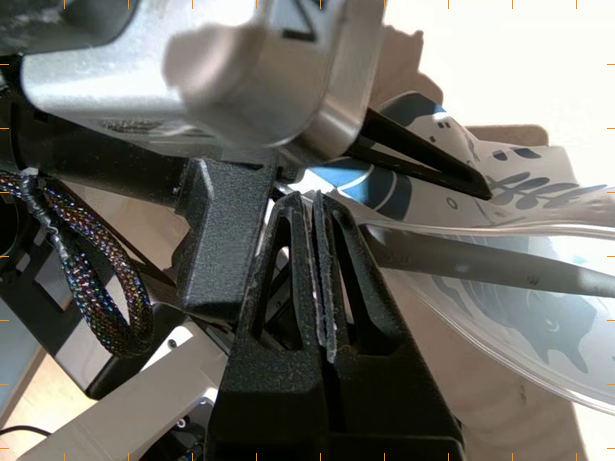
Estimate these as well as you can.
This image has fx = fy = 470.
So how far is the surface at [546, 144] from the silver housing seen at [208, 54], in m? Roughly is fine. 0.21
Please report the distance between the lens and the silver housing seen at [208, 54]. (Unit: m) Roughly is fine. 0.05
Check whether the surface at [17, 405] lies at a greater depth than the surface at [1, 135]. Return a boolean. True
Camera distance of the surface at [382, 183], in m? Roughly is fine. 0.15
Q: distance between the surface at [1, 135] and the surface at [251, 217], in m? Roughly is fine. 0.07
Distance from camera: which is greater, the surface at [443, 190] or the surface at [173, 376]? surface at [173, 376]
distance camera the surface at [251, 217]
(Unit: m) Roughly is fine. 0.13
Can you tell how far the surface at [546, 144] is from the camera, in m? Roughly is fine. 0.22
